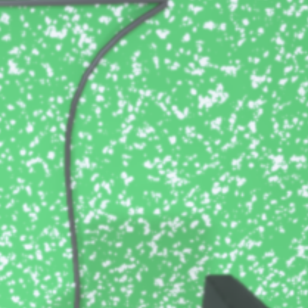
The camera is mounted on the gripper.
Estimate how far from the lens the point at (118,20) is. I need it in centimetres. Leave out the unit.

20.0

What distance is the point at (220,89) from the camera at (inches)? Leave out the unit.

8.5

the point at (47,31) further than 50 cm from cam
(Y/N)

N.

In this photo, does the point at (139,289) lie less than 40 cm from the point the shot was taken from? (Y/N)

Y.

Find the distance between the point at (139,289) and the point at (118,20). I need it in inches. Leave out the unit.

5.3

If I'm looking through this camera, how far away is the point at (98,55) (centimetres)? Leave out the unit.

19.7

